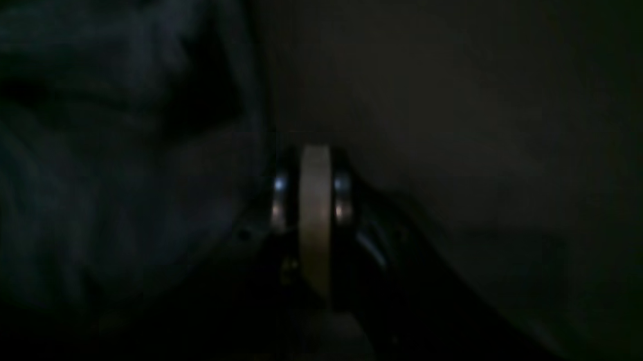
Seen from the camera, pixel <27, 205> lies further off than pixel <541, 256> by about 10.5cm.
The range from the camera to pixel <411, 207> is 18.5cm.
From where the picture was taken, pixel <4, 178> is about 27.5cm away.
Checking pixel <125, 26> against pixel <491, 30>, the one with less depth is pixel <491, 30>.
